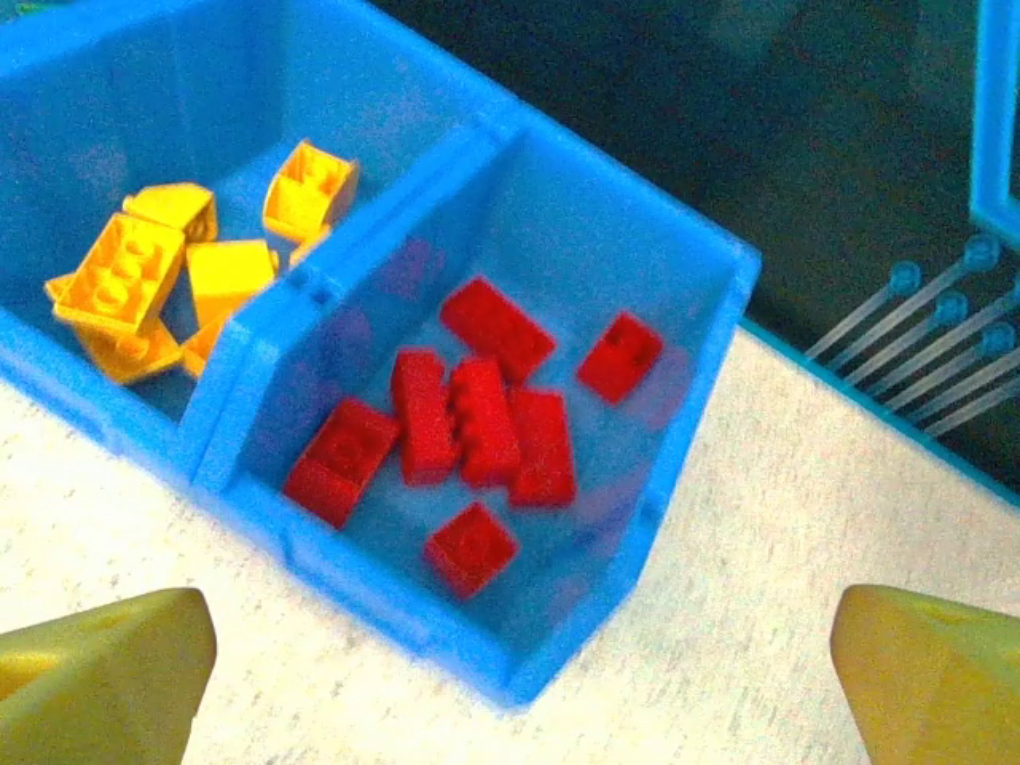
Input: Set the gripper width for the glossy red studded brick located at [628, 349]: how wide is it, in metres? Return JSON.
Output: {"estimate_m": 0.032}
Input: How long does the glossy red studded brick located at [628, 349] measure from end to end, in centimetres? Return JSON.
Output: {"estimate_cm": 4.7}
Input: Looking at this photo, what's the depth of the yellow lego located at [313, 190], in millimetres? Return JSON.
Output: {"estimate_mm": 340}
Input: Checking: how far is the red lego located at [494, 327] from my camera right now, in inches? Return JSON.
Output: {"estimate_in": 14.2}
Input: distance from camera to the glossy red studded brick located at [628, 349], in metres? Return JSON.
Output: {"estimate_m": 0.361}
